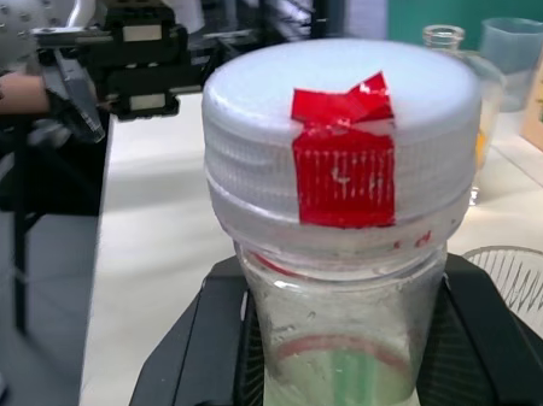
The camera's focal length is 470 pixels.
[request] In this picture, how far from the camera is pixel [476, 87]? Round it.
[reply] ~6 centimetres
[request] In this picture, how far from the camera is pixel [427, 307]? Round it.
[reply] ~7 centimetres
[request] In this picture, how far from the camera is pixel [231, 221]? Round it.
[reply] ~6 centimetres
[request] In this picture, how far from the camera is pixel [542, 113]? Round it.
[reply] ~46 centimetres
